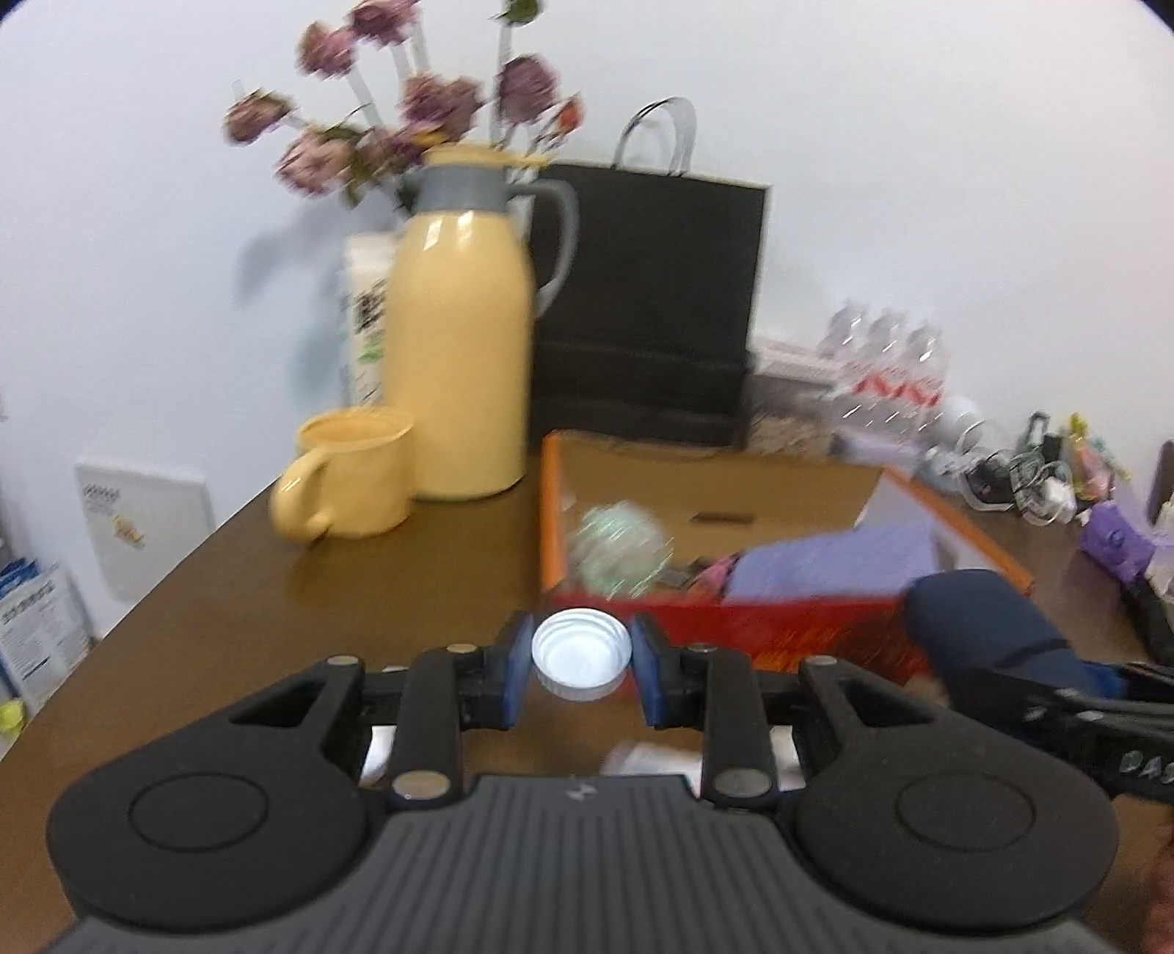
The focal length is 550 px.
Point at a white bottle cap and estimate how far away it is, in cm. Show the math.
Position in the image: (582, 654)
Endpoints: (581, 608), (581, 702)
Span in pixels = 702 - 608 = 94 px
Actual span ≈ 2.5 cm
Depth = focal length × actual span / span in pixels = 550 × 2.5 / 94 = 14.6 cm
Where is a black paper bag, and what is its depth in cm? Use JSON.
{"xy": [646, 309], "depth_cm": 56.3}
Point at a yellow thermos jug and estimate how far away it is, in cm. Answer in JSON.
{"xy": [463, 331], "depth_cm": 43.0}
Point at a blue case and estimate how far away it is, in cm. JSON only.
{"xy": [984, 624], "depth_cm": 18.0}
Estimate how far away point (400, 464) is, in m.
0.42
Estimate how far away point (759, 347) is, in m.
0.57
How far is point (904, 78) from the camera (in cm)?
50.0
